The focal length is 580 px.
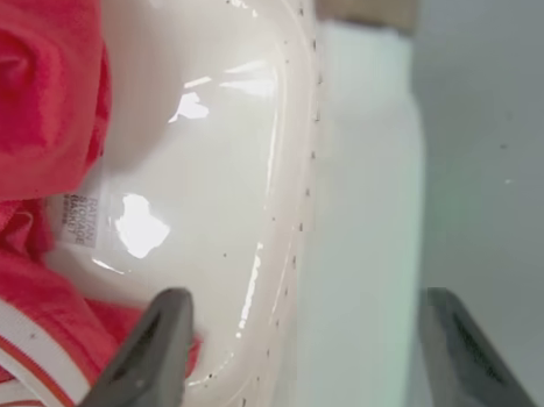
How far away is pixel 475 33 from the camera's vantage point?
0.669 ft

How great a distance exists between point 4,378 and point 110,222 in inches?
2.83

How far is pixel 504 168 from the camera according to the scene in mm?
209

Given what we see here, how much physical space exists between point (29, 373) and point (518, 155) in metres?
0.196

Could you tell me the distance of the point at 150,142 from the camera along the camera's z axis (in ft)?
0.764

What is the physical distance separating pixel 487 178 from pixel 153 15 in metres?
0.136

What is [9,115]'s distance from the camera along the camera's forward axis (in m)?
0.193

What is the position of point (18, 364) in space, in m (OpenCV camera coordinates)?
(-0.093, 0.059, 0.208)

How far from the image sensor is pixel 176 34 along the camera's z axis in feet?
0.727

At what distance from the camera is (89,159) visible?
0.746 ft

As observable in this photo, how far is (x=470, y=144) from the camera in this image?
21.0cm

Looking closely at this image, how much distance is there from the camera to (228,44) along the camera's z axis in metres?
0.220

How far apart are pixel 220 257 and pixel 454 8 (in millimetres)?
125

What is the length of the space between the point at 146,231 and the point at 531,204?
0.492ft

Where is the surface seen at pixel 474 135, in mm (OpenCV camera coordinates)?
(73, -24, 209)

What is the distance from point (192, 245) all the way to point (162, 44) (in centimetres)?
7.7

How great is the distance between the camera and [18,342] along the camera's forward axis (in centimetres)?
21.1

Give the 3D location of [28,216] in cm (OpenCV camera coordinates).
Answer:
(-9.5, 0.6, 22.7)
